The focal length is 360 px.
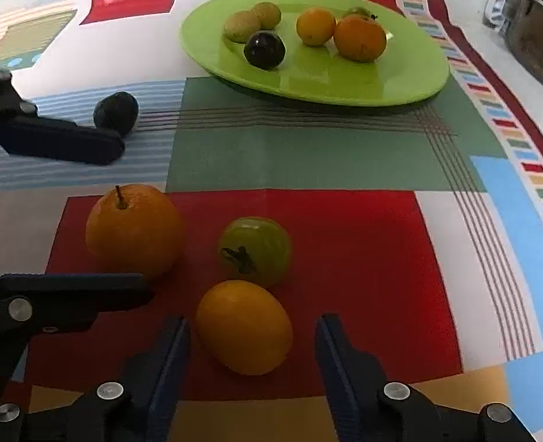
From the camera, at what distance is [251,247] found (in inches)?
5.23

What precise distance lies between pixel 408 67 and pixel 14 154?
267 mm

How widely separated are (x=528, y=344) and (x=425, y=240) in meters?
0.078

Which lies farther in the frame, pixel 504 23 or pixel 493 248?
pixel 504 23

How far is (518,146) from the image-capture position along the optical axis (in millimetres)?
225

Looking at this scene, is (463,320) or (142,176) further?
(142,176)

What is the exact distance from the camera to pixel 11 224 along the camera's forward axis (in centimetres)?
15.9

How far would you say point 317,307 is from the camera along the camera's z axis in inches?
5.73

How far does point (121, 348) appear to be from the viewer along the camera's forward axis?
129 mm

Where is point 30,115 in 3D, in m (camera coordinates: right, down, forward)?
(-0.097, -0.044, 0.118)

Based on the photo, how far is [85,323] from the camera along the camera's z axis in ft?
0.315

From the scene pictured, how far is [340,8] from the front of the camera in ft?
1.026

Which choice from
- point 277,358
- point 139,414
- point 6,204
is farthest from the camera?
point 6,204

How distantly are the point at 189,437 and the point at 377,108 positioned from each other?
22.0 cm

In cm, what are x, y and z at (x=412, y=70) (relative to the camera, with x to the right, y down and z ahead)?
(11.0, -11.6, 24.6)

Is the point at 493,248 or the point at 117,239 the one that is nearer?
the point at 117,239

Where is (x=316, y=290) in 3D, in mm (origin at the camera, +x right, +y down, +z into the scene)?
(19, 29, 150)

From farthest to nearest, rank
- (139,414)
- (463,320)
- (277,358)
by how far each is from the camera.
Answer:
(463,320) > (277,358) > (139,414)

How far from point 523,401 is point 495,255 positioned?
0.079m

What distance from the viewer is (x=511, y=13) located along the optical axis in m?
0.353

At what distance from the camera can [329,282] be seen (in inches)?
6.02

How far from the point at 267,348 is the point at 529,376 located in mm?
130

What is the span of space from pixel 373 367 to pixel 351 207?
0.334 ft
